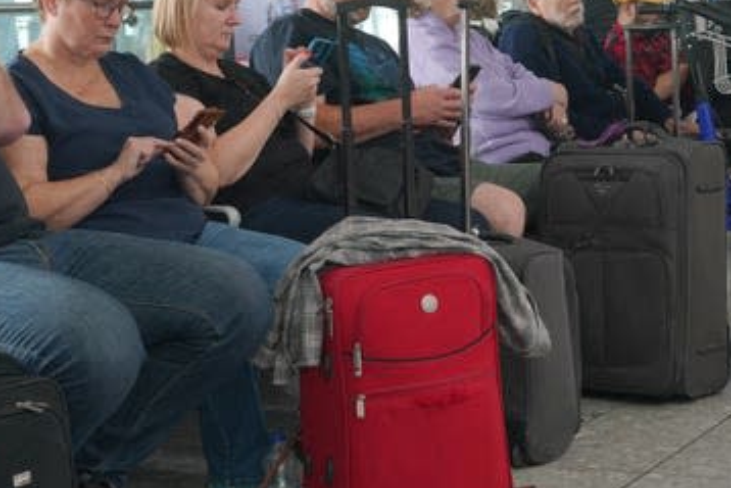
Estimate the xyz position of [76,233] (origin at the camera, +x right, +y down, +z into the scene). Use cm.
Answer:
(-49, -2, 289)

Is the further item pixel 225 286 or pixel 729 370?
pixel 729 370

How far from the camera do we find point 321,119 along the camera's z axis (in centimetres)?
373

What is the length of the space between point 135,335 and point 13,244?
251 millimetres

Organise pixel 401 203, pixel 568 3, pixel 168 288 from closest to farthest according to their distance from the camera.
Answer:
1. pixel 168 288
2. pixel 401 203
3. pixel 568 3

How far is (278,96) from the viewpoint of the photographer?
334cm

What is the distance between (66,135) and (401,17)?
65cm

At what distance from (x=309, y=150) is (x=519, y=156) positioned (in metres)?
1.03

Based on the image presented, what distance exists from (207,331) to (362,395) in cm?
28

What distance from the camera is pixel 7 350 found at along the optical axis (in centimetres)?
251

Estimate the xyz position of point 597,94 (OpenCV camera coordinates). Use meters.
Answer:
(0.70, -0.45, 5.02)

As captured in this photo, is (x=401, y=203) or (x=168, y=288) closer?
(x=168, y=288)

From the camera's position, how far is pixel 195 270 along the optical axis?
112 inches

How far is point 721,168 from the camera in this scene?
155 inches

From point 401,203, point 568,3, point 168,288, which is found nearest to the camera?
point 168,288

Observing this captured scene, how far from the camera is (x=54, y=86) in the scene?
3003 millimetres

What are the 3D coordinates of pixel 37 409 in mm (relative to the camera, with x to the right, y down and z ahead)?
(-439, 222, 2276)

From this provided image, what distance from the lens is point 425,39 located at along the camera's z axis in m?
4.34

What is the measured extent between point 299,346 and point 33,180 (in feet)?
1.80

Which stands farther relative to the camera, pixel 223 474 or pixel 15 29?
pixel 15 29

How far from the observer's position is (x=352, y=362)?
2.77 metres

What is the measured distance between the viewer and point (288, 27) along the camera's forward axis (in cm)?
386

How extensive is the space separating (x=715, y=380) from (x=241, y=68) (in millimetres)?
1372
